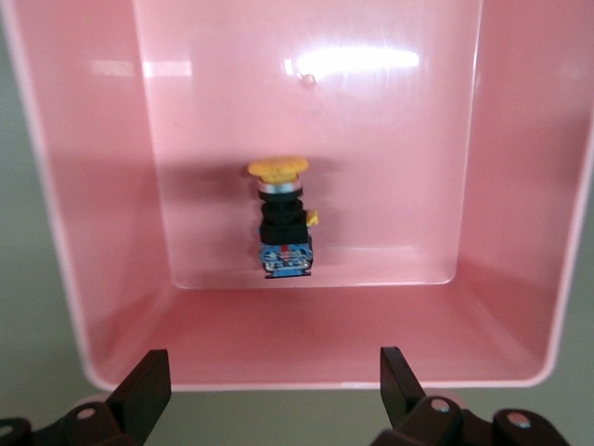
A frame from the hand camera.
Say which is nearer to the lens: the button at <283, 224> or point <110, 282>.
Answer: point <110, 282>
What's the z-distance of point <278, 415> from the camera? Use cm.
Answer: roughly 31.6 cm
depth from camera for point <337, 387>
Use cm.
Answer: roughly 18.5 cm
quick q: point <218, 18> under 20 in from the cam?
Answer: yes
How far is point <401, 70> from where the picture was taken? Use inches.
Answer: roughly 9.1 in
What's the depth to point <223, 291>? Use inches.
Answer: roughly 10.9 in
